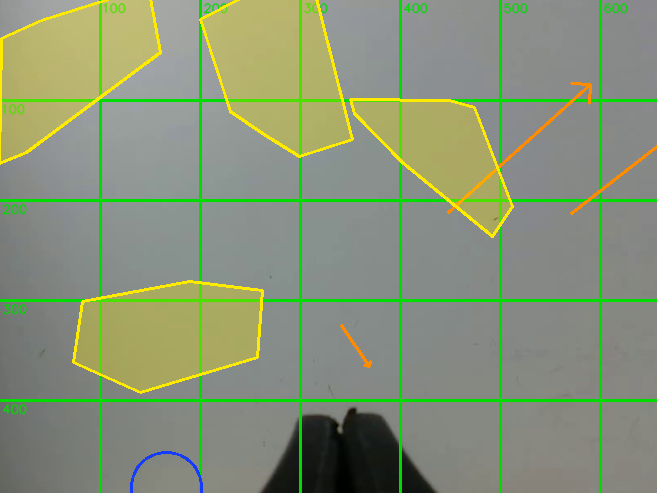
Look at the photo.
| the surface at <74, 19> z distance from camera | 90.2 cm. |
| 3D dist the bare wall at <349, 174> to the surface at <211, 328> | 26.0 cm. |
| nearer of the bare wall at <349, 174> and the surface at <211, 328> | The bare wall at <349, 174>. |
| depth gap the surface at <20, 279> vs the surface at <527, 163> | 37.6 cm. |
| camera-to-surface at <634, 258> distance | 61.5 cm. |
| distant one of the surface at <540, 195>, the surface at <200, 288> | The surface at <200, 288>. |
